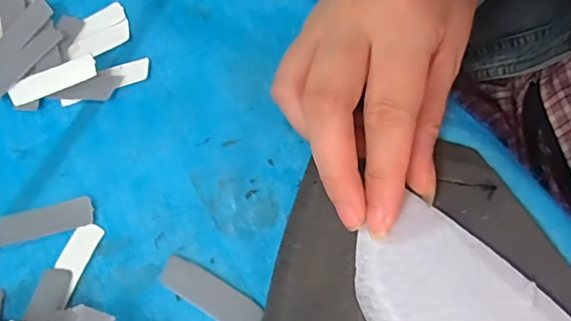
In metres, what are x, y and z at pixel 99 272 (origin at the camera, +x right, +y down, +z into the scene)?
(-0.078, 0.047, 0.203)

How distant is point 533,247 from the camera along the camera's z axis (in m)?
0.196

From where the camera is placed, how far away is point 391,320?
0.182m

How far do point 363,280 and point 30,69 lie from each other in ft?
0.621

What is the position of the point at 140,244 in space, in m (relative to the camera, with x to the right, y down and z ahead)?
(-0.062, 0.036, 0.206)

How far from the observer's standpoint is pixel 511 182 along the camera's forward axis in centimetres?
20.8

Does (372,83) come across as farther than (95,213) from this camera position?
No

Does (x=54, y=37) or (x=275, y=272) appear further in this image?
(x=54, y=37)

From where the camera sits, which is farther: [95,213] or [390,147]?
[95,213]

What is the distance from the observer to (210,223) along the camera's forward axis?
21.0cm

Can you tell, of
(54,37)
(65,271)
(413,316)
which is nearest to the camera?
(413,316)

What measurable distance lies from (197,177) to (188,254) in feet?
0.110

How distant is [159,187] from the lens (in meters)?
0.215

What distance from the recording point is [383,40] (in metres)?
0.180

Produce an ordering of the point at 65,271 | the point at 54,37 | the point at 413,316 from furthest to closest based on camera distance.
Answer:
the point at 54,37 > the point at 65,271 > the point at 413,316

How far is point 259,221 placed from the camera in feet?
0.687

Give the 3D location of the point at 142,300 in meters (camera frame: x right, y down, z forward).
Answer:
(-0.058, 0.057, 0.198)

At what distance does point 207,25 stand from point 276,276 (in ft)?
0.440

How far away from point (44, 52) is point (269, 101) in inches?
4.71

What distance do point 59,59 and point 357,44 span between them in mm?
153

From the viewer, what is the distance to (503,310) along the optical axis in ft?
0.595

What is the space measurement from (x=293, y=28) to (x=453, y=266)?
13.5 cm

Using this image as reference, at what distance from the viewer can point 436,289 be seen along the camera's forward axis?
0.608 feet
